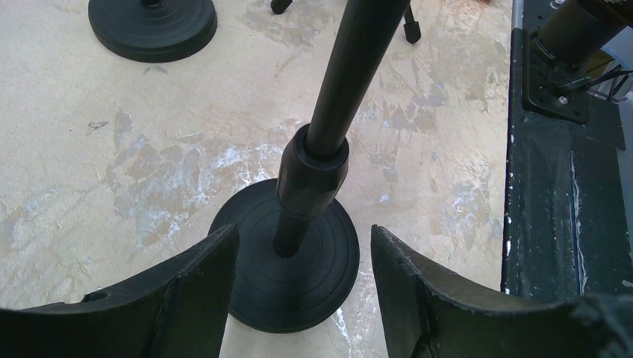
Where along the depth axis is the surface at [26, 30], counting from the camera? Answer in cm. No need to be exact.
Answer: 28 centimeters.
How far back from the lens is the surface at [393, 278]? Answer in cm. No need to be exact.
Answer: 10 centimeters.
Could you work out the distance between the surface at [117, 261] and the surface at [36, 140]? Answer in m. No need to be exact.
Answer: 0.12 meters.
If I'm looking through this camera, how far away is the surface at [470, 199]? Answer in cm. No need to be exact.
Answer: 28 centimeters.
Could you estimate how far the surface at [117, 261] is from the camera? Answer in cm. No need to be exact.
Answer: 21 centimeters.
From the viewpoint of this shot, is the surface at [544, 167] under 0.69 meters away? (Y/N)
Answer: Y.
